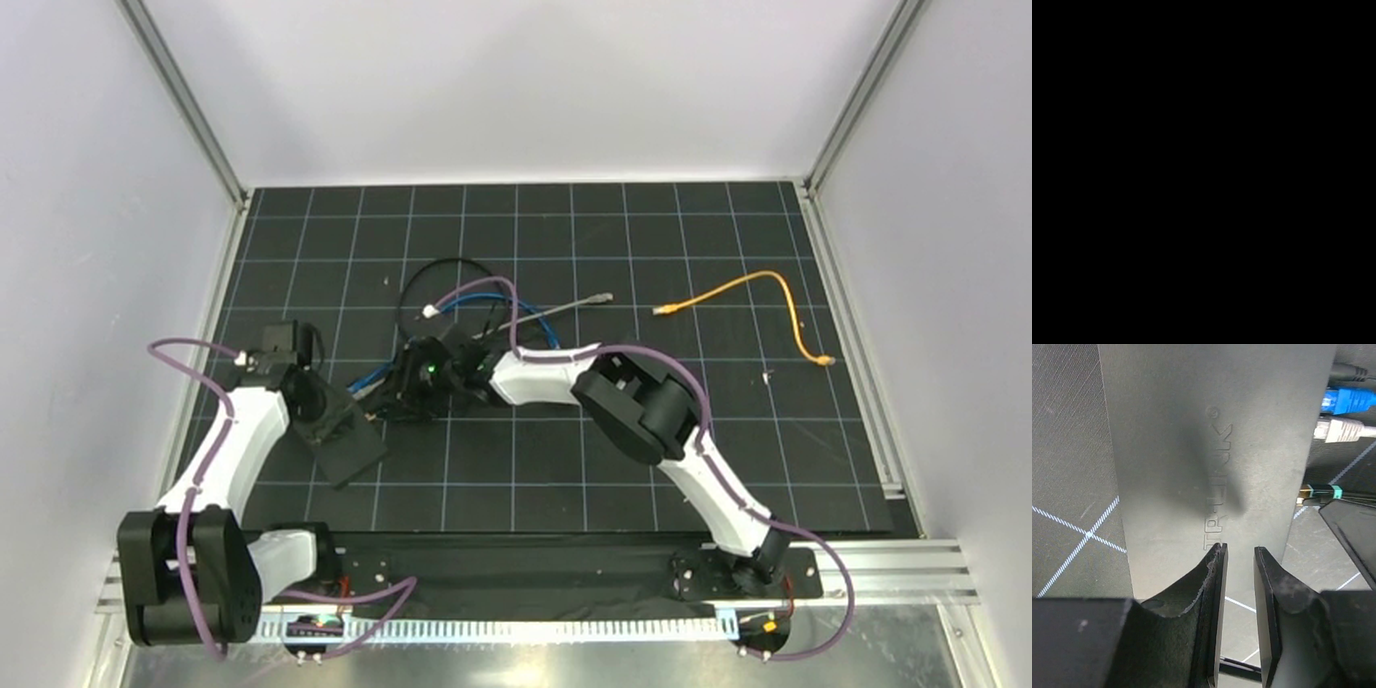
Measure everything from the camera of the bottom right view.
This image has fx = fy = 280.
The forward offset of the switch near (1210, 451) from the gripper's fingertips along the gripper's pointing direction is 3 cm.
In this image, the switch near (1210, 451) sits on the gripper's left.
